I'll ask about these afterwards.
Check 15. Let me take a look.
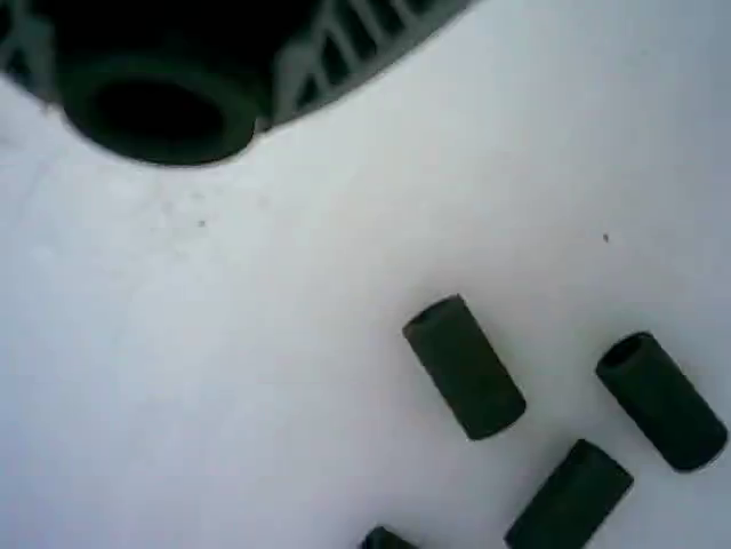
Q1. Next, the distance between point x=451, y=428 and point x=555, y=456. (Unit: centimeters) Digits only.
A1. 6.2

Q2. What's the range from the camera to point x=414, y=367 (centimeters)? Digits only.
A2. 30.3

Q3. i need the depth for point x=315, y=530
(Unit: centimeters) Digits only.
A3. 27.7

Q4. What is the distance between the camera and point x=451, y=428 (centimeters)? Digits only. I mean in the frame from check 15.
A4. 29.7

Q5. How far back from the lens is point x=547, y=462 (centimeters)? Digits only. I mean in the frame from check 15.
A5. 29.7

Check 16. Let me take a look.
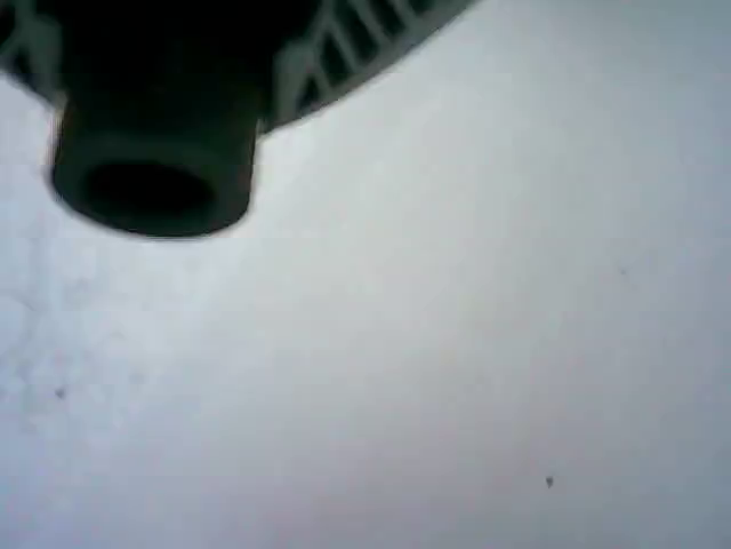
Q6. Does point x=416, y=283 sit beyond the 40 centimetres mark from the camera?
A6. No.

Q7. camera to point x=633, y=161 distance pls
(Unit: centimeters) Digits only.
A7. 28.9

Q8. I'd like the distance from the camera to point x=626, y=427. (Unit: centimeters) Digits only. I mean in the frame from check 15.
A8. 30.7

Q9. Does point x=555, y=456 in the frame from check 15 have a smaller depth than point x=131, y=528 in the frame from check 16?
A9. No.

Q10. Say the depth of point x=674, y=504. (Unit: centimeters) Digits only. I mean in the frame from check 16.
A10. 28.4

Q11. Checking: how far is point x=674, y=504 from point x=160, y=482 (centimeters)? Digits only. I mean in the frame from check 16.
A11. 27.3

